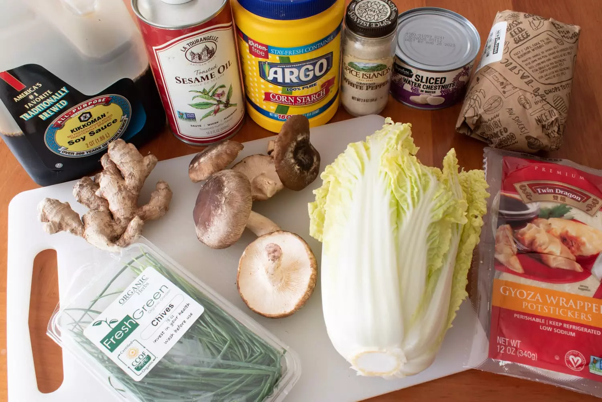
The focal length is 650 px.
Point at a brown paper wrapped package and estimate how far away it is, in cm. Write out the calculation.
Pixel: (523, 86)
Edge pixels: (498, 146), (551, 19)
Span in the image = sqrt((551 - 498)**2 + (146 - 19)**2) = 138 px
Actual span ~ 11.2 cm
Depth = focal length * actual span / span in the image = 650 * 11.2 / 138 = 52.8 cm
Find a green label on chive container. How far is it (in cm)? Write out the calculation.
Pixel: (144, 322)
Edge pixels: (106, 355), (182, 291)
Span in the image = sqrt((182 - 106)**2 + (355 - 291)**2) = 99 px
Actual span ~ 6.8 cm
Depth = focal length * actual span / span in the image = 650 * 6.8 / 99 = 44.6 cm
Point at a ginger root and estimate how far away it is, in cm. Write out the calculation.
Pixel: (110, 200)
Edge pixels: (50, 233), (156, 163)
Span in the image = sqrt((156 - 50)**2 + (233 - 163)**2) = 127 px
Actual span ~ 9.8 cm
Depth = focal length * actual span / span in the image = 650 * 9.8 / 127 = 50.2 cm
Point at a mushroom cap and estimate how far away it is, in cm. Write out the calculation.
Pixel: (277, 274)
Edge pixels: (261, 314), (292, 233)
Span in the image = sqrt((292 - 261)**2 + (314 - 233)**2) = 87 px
Actual span ~ 6.2 cm
Depth = focal length * actual span / span in the image = 650 * 6.2 / 87 = 46.3 cm
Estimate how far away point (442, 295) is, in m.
0.431
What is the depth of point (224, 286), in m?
0.494
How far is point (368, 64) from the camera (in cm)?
51.7
